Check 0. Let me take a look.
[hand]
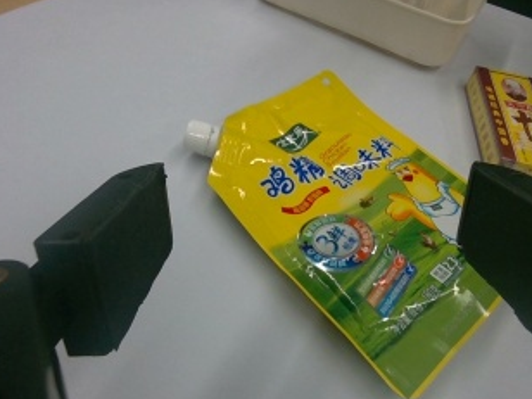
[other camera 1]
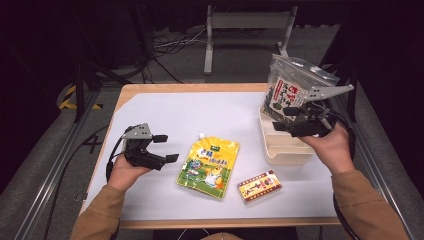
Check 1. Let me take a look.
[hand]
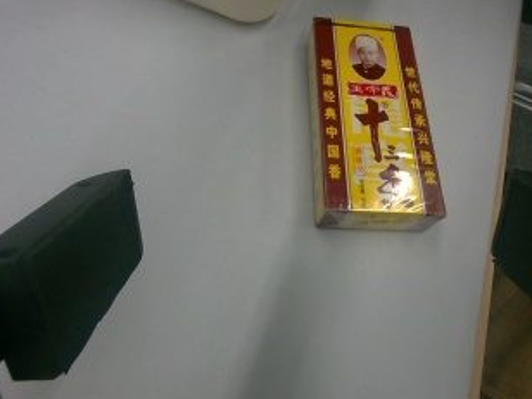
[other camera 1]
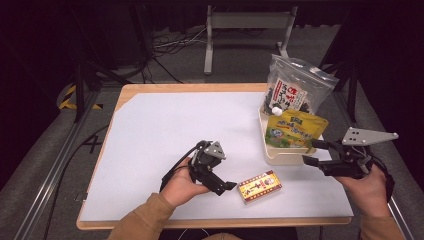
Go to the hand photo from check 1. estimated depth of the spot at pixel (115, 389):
151 millimetres
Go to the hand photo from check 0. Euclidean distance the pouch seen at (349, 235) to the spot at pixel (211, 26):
261 millimetres
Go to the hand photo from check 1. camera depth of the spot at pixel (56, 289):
63 millimetres
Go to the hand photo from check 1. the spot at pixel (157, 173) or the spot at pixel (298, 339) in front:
the spot at pixel (298, 339)
